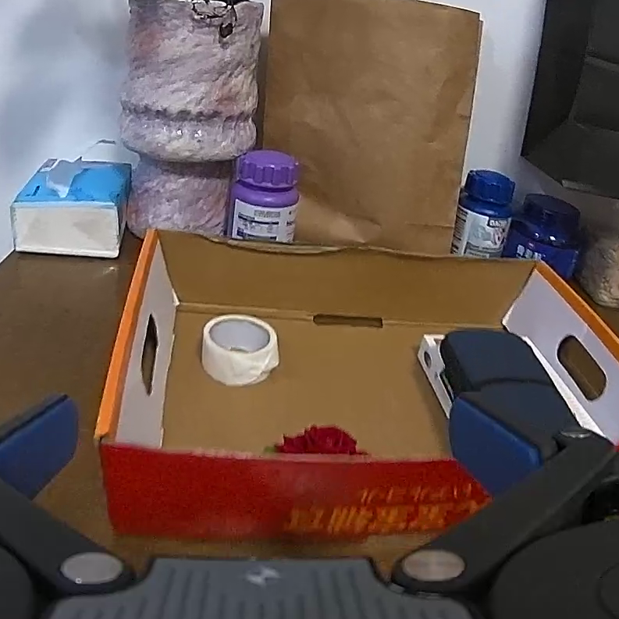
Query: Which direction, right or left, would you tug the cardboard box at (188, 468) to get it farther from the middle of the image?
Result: left
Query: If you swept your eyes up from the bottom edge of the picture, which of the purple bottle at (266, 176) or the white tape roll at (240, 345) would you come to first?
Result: the white tape roll
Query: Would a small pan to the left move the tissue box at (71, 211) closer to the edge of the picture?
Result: no
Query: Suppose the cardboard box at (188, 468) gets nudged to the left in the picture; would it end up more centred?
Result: no
